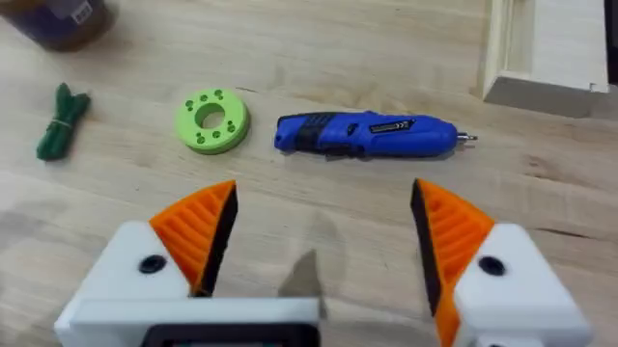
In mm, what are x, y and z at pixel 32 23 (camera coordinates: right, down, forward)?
(-369, -190, 464)

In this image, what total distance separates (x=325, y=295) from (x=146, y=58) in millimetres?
411

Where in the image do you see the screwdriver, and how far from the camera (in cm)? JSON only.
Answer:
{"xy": [367, 136], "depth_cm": 38.7}

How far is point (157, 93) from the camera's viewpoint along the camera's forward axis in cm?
48.2

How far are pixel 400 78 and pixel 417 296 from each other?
26.9 cm

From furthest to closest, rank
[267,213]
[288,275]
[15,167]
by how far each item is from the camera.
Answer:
[15,167], [267,213], [288,275]

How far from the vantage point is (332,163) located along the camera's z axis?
422 mm

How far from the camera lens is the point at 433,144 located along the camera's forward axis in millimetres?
382

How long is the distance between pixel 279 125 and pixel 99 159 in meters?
0.238

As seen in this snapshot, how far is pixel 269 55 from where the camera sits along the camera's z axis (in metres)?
0.492

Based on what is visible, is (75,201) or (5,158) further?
(5,158)

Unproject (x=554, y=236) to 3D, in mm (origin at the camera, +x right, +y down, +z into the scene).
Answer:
(253, 72, 370)

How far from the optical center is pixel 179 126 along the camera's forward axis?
434 millimetres

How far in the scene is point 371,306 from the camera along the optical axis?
357mm

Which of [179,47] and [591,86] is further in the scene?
[179,47]

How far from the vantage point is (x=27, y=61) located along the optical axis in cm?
52.2

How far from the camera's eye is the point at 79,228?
414 millimetres

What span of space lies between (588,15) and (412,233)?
0.331 meters
